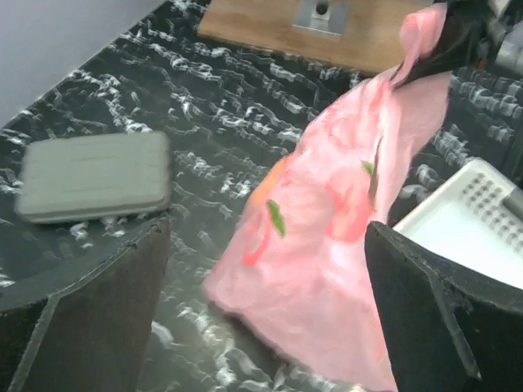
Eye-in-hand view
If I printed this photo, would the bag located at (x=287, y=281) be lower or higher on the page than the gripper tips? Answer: lower
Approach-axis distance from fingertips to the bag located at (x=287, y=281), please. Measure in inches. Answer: 2.3 in
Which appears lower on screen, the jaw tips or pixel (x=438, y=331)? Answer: pixel (x=438, y=331)
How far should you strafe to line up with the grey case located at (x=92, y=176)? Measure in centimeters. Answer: 24.5 cm to the left
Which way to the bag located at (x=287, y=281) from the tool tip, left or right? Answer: right
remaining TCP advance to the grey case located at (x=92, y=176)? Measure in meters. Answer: 0.262 m
